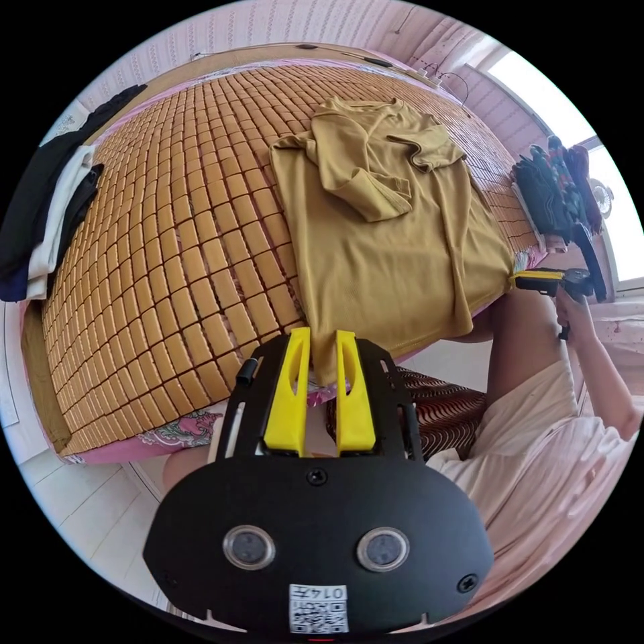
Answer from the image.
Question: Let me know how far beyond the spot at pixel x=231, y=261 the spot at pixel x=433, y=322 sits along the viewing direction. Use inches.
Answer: 1.8 inches.

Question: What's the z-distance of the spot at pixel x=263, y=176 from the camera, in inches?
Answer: 8.2 inches.

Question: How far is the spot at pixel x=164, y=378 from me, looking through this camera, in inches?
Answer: 7.0 inches.

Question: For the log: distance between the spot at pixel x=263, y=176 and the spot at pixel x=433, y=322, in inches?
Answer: 12.8 inches.

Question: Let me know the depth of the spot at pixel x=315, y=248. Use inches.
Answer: 8.6 inches.

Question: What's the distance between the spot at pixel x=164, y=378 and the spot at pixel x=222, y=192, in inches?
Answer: 10.2 inches.

